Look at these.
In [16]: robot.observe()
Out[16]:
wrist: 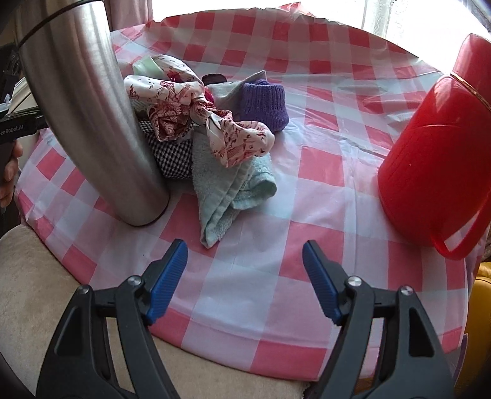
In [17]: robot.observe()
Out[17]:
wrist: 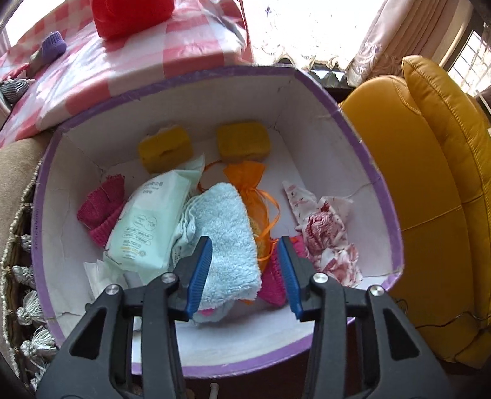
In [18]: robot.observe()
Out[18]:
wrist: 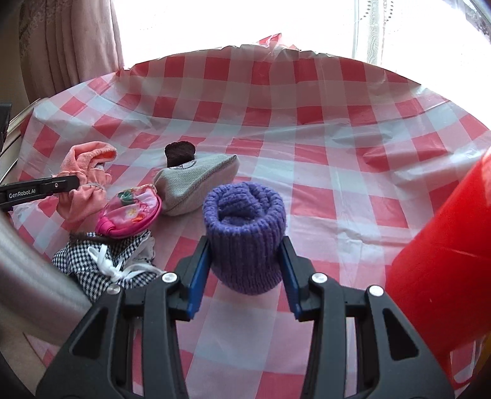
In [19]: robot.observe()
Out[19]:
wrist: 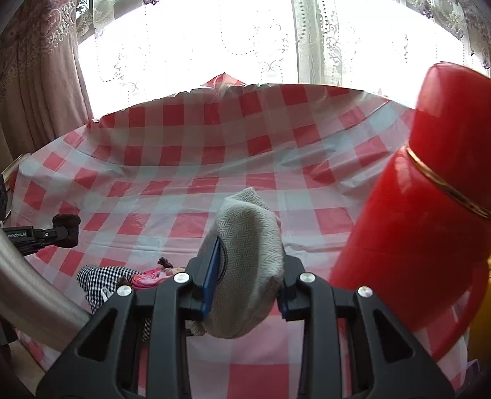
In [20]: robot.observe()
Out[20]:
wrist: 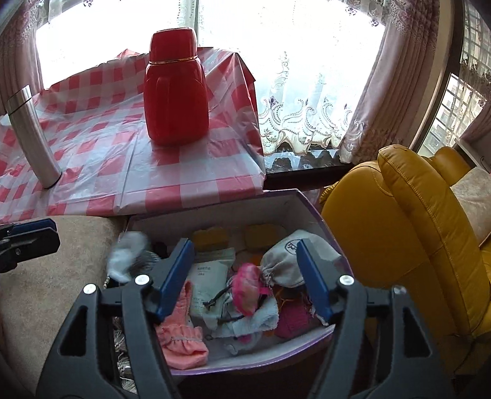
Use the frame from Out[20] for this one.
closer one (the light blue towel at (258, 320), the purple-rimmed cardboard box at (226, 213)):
the light blue towel
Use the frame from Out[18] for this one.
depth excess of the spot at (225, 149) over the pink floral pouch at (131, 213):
0.17 metres
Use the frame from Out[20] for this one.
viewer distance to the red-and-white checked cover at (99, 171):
0.30 metres
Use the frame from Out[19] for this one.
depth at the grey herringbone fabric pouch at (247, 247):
0.10 metres
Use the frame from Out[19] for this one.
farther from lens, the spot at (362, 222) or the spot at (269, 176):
the spot at (269, 176)
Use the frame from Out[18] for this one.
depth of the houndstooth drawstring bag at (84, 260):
0.11 metres
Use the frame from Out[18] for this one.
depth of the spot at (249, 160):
0.30 metres
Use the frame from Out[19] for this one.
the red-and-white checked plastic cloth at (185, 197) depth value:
0.35 metres
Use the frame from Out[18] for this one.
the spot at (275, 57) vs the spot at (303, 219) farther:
the spot at (275, 57)
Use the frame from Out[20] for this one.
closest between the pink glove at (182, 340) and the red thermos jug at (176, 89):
the pink glove
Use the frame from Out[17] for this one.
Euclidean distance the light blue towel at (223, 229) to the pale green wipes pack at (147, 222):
0.07 metres
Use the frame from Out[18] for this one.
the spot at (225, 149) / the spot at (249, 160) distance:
0.05 metres
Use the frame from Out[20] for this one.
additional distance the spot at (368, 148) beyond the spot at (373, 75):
0.32 metres
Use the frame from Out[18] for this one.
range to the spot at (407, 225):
0.19 metres
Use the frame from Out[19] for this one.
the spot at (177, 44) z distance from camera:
0.40 metres
